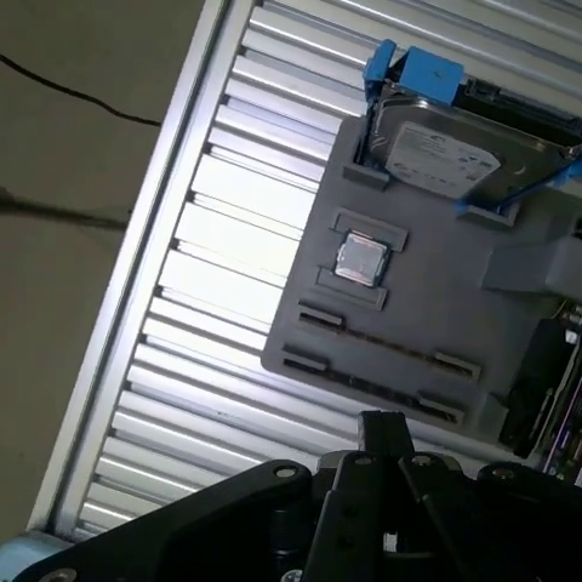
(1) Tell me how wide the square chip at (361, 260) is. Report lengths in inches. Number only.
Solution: 1.4
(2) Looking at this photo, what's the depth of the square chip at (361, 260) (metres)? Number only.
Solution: 0.356
